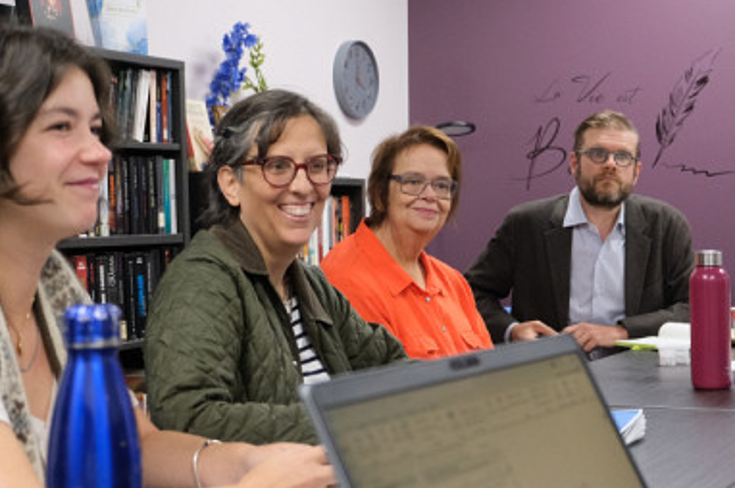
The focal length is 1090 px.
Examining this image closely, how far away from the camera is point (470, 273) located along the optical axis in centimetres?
389

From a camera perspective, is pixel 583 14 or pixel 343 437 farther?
pixel 583 14

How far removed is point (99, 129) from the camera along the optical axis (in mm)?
1448

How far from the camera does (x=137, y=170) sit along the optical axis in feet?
11.2

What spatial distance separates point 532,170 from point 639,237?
1.53 m

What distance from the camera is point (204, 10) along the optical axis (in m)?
4.13

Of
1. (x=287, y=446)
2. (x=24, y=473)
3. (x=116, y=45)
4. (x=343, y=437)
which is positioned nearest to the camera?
(x=343, y=437)

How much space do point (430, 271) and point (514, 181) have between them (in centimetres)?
230

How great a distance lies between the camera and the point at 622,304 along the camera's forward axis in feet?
12.0

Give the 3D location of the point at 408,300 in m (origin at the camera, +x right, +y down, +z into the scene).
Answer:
(0.11, 0.14, 2.79)

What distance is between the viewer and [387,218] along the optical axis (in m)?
2.89

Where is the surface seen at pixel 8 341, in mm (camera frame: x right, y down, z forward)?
(-400, 108, 1219)

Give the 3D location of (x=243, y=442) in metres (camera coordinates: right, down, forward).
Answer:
(-0.17, 0.27, 1.50)

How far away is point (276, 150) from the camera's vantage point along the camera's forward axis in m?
1.98

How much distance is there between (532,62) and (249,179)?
11.2 ft

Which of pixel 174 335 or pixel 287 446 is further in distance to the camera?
pixel 174 335

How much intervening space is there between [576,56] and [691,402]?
328 cm

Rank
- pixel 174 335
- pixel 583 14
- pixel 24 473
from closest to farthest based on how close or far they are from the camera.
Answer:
pixel 24 473
pixel 174 335
pixel 583 14

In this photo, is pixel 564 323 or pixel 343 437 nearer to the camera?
pixel 343 437

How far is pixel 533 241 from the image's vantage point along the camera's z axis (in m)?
3.79

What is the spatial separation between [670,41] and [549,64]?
1.85 ft

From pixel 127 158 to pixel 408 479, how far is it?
288 cm

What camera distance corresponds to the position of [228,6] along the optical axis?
425cm
